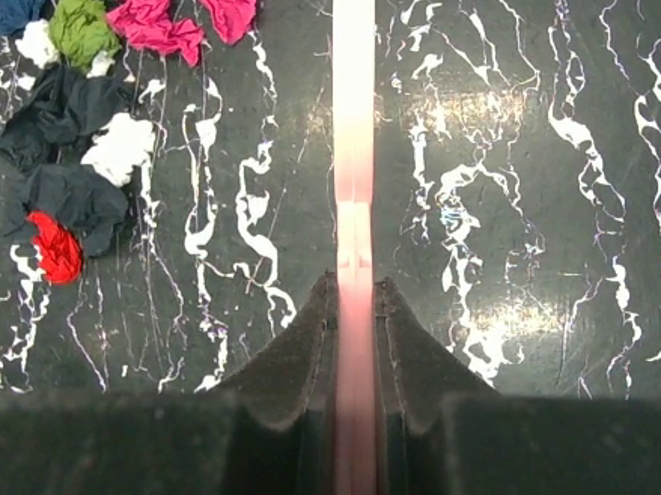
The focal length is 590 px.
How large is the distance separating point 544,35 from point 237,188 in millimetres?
229

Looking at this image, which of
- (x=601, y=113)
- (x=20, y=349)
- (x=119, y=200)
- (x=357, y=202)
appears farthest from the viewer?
(x=20, y=349)

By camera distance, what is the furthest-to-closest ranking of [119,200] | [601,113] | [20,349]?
1. [20,349]
2. [119,200]
3. [601,113]

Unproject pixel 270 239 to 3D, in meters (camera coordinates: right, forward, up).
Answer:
(-0.041, 0.410, 0.006)

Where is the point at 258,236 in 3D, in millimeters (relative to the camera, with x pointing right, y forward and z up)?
(-49, 411, 8)

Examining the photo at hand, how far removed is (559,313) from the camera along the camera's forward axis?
38.9cm

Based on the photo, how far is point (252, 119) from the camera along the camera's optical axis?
1.319ft

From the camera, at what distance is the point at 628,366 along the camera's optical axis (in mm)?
386

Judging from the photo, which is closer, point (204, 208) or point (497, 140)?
point (497, 140)

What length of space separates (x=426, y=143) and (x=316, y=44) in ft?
0.326

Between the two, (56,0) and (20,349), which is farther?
(20,349)

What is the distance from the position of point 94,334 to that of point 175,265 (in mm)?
80

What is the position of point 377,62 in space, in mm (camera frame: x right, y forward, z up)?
(31, 386, 123)

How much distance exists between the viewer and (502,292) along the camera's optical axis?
392 millimetres

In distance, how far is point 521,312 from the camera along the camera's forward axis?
0.392 metres

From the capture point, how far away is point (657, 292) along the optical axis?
0.378 meters

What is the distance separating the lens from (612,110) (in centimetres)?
36.8

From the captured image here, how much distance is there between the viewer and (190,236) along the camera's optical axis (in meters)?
0.417

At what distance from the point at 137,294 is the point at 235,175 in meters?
0.110

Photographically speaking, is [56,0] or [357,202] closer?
[357,202]

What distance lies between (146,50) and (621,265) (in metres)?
0.352

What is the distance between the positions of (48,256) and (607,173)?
379 millimetres

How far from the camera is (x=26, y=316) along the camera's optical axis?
44.1 centimetres
